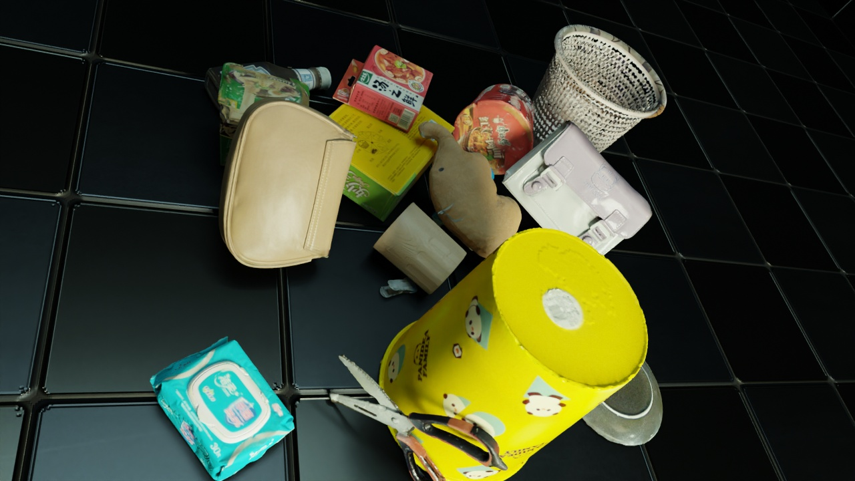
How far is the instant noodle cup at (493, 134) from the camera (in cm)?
105.4
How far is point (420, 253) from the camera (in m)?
0.825
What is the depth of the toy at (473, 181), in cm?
91.3
